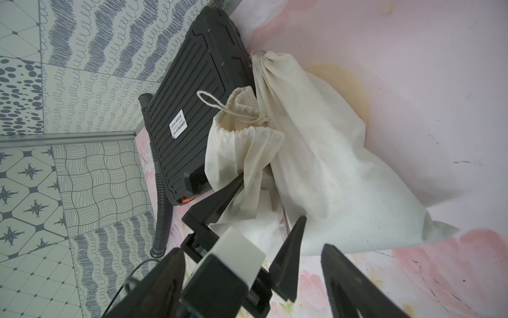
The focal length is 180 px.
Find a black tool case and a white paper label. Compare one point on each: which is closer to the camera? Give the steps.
Black tool case: at (210, 66), depth ≈ 31.6 cm
White paper label: at (178, 124), depth ≈ 40.6 cm
Depths: 31.6 < 40.6
Answer: black tool case
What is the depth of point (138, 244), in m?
0.738
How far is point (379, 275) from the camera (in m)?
0.261
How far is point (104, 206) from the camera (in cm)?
69.5
